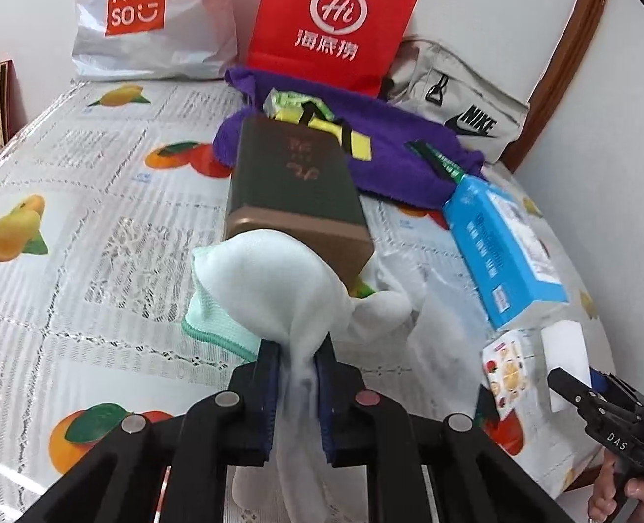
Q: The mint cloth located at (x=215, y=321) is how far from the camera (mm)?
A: 130 mm.
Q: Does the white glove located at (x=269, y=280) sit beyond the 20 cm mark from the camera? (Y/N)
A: N.
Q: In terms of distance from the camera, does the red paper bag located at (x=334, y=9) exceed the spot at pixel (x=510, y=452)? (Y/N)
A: Y.
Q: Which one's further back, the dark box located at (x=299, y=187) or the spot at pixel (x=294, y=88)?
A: The spot at pixel (x=294, y=88).
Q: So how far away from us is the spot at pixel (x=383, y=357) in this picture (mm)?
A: 190 mm.
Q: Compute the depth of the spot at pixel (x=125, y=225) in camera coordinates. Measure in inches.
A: 7.0 in.
